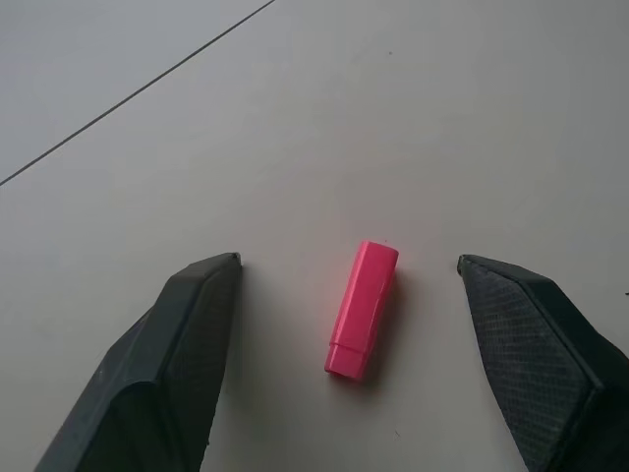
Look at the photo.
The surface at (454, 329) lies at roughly 0.095 meters from the camera.
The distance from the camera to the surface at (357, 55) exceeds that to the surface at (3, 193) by 0.021 meters.
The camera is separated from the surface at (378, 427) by 0.087 meters.
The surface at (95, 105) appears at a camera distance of 0.127 meters.
